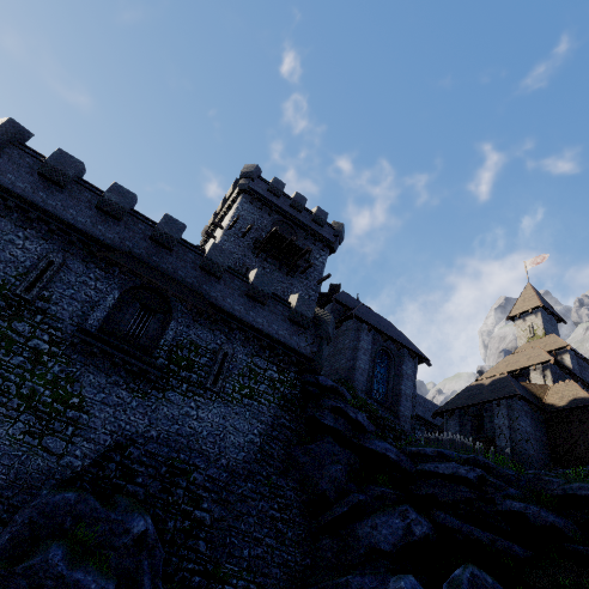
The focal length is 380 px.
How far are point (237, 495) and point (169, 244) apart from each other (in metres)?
12.7

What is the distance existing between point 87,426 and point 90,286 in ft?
20.9

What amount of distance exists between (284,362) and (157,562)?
1105 centimetres

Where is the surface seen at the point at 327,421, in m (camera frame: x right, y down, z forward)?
(1.67, 6.68, 20.19)

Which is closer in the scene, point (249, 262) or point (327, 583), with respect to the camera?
point (327, 583)

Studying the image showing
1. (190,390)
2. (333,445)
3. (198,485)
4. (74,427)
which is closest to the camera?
(74,427)

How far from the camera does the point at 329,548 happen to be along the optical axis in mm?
17270

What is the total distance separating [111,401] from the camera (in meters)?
16.1

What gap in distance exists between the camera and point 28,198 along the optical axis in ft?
56.9

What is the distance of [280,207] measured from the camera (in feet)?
115

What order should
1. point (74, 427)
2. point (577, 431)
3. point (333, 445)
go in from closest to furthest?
point (74, 427), point (333, 445), point (577, 431)

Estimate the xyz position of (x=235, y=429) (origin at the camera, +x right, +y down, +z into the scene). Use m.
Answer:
(-2.94, 6.58, 18.59)

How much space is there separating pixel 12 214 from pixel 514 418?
3166 centimetres

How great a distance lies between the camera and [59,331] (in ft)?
52.9

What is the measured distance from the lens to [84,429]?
595 inches

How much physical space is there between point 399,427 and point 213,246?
51.3ft

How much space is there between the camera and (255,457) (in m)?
18.5

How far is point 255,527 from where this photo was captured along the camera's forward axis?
16.7 meters

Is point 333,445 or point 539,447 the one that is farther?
point 539,447

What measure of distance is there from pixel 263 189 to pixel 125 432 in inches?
978

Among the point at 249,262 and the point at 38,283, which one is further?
the point at 249,262

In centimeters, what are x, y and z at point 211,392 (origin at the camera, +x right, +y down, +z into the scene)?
(-414, 481, 1869)

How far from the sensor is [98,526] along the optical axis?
1196 centimetres
